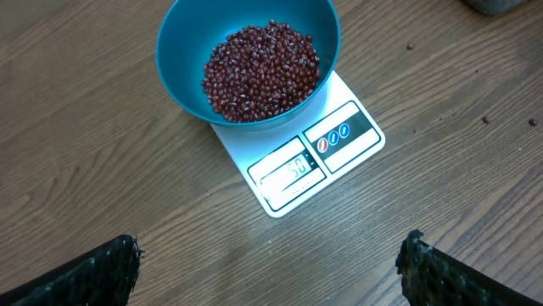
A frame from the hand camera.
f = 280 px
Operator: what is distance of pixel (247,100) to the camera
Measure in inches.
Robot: 11.3 in
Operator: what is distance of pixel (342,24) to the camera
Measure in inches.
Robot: 14.1 in
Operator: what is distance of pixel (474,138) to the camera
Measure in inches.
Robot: 11.9 in
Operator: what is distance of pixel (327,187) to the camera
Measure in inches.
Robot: 12.0 in
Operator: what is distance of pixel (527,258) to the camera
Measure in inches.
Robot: 10.5 in
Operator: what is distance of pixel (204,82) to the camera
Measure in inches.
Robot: 12.0 in
